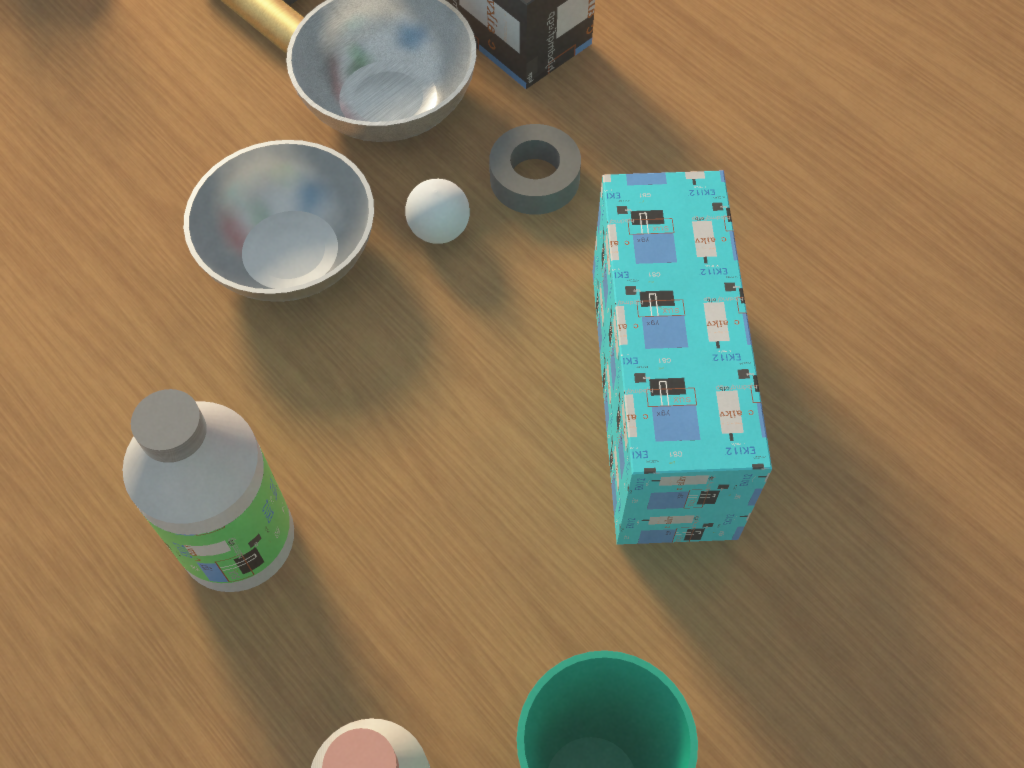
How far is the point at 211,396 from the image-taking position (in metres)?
0.67

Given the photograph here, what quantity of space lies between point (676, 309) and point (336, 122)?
266 mm

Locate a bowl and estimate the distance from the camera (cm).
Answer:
(382, 65), 78.6 cm

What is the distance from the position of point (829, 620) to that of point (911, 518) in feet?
0.26

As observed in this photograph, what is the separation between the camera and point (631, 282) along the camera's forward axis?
1.939 ft

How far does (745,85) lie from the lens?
2.565 ft

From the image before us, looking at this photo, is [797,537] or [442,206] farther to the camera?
[442,206]

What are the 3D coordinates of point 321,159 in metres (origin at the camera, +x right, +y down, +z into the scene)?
(-0.119, -0.140, 0.710)

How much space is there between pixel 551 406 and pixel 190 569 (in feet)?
0.72

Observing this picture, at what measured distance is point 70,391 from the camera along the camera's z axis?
26.43 inches

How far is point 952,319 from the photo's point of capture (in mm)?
692

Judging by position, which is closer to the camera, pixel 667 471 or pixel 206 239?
pixel 667 471

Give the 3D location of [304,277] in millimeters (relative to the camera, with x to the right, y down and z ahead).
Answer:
(-128, -66, 704)

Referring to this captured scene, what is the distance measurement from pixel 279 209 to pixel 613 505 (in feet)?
0.94

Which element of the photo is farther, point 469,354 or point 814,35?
point 814,35

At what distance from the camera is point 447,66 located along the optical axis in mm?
772

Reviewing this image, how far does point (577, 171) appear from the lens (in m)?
0.72

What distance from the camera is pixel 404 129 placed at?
2.346 feet
